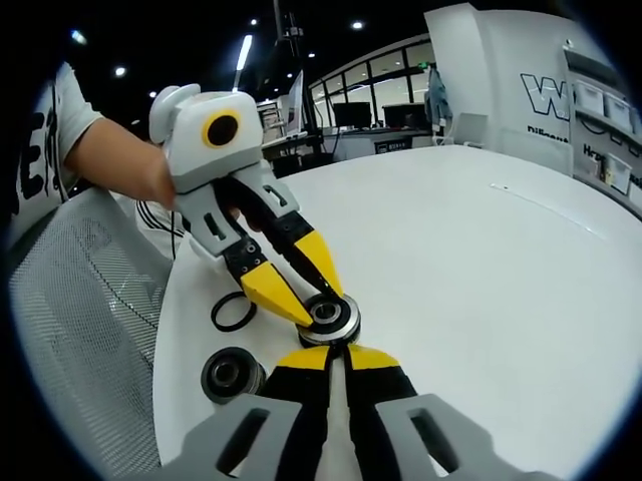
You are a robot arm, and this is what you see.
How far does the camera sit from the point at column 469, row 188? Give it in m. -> Approx. 0.331 m.
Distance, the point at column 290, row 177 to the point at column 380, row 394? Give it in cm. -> Approx. 60.2 cm.
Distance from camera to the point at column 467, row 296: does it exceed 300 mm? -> No.
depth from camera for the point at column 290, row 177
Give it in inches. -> Approx. 23.2 in.
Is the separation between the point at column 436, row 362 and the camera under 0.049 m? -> No.
